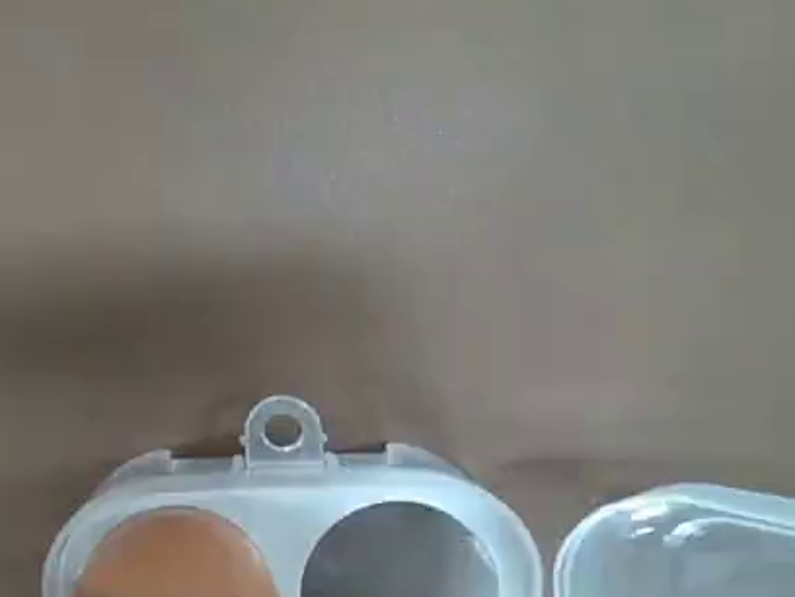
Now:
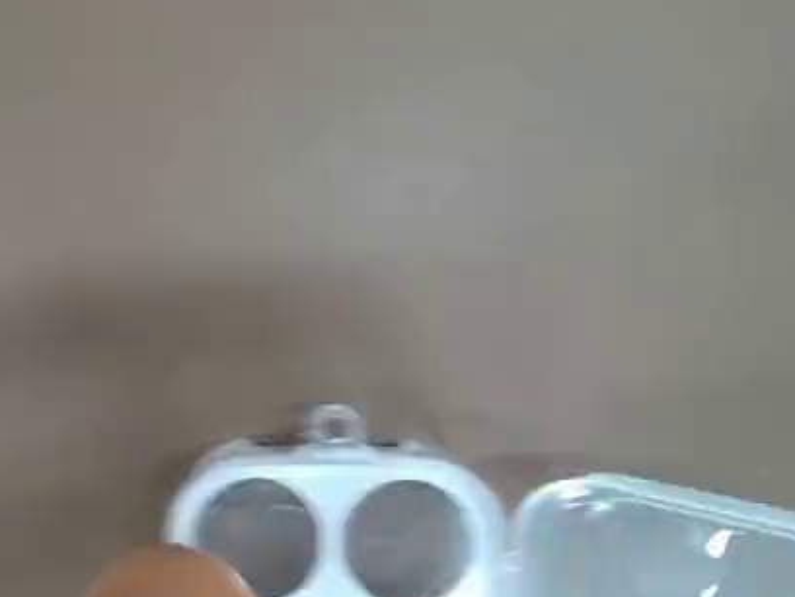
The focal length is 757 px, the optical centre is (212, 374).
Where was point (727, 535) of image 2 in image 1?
out of view
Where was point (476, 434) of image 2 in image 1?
[491, 430]
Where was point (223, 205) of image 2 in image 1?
[117, 110]
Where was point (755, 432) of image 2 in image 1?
out of view
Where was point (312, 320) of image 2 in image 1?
[252, 274]
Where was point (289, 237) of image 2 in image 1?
[214, 153]
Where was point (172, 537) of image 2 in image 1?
[59, 593]
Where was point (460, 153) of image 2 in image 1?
[458, 22]
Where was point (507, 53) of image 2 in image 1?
out of view
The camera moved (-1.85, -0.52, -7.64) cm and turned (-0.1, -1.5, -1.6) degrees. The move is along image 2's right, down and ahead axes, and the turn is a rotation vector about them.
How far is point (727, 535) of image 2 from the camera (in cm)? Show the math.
Match in image 1: out of view, so can't triangulate
Estimated depth: about 21.2 cm
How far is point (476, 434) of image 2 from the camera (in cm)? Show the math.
Match in image 1: (491, 430)
Lens distortion: small
Corrected for the turn = (491, 430) rotated by (0.1, 1.5, 1.6) degrees = (512, 437)
Parallax in x = 512 - 476 = 36 px
Pixels from centre = 512 - 212 = 300 px
Depth = (focal length * move right - pixels from centre * move ahead) / parallax = (757 * (-1.85) - 300 * (-7.64)) / 36 = (-1400.45 - (-2292)) / 36 = 891.55 / 36 = 24.8 cm
